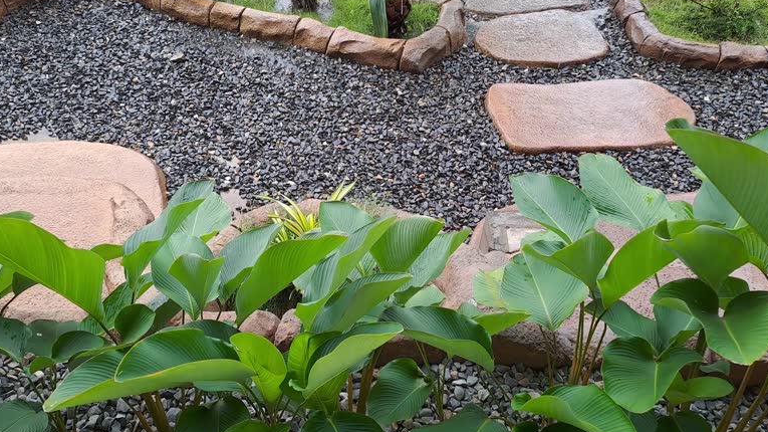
The stepping stone seen at (583, 116) length? In m, please. Answer in JSON. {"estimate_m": 0.69}
Which one is farther, camera-wise: the large green leaf seen at (587, 413) or the stepping stone seen at (583, 116)? Answer in JSON. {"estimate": "stepping stone"}
Estimate the true distance between the stepping stone seen at (583, 116) and the large green leaf seen at (587, 413). In m, please. Answer in JSON. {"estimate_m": 1.96}
